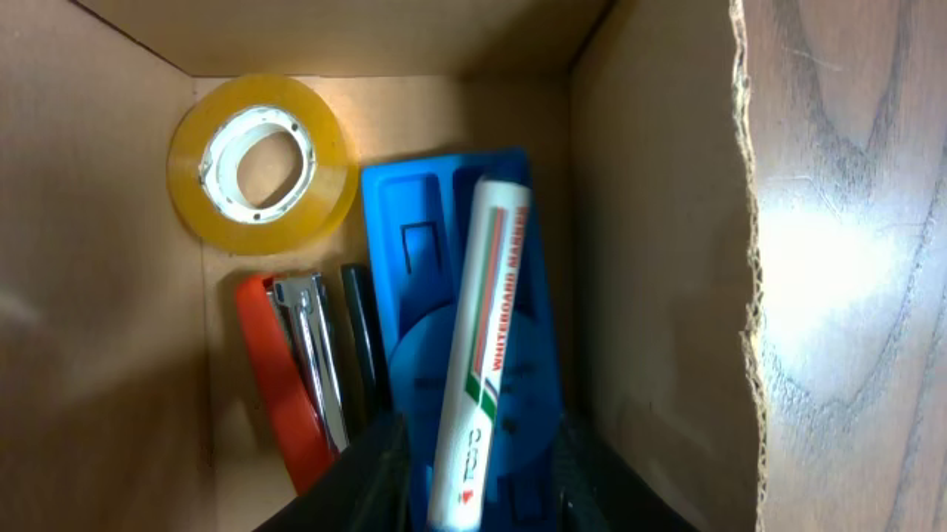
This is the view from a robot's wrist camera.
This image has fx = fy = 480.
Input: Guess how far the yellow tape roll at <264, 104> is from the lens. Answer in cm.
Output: about 14.7 cm
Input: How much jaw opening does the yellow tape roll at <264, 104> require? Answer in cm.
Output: about 5.6 cm
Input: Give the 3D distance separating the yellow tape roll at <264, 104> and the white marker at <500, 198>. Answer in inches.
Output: about 3.2 in
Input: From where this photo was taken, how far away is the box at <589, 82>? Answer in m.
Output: about 0.142 m
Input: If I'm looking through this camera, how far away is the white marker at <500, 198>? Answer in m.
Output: about 0.126 m
